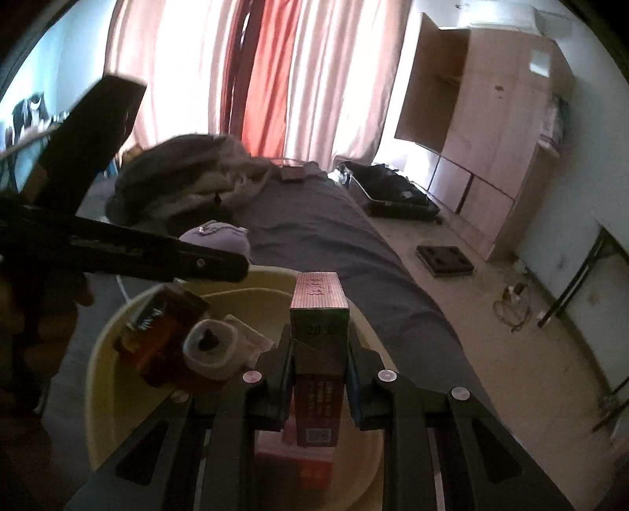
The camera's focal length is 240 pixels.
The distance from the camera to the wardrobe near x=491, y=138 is 1.074 metres.
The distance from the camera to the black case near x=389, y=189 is 1.516 metres.
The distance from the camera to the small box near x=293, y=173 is 0.486 metres.
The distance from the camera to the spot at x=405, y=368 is 0.209 metres.
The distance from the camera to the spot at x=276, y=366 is 0.087 metres.
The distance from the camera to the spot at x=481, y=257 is 1.359 metres.
